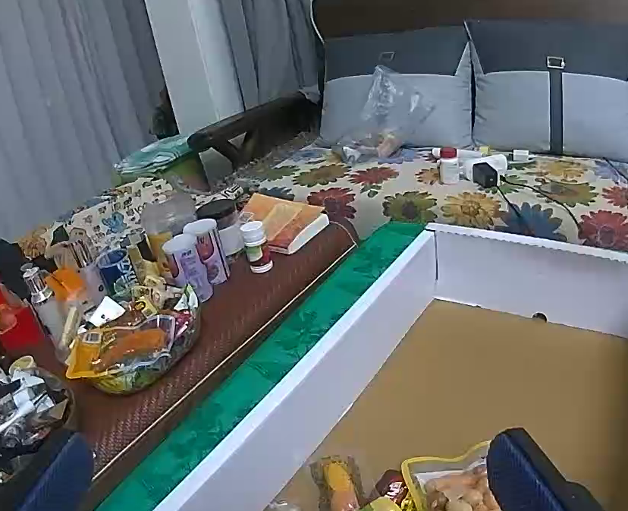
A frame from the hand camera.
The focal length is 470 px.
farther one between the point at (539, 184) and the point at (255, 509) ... The point at (539, 184)
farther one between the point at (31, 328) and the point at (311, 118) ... The point at (311, 118)
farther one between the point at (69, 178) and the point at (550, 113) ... The point at (69, 178)
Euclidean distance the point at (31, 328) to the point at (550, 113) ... 1.407 meters
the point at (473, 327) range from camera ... 0.526 meters
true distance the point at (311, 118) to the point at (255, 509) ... 1.677 meters
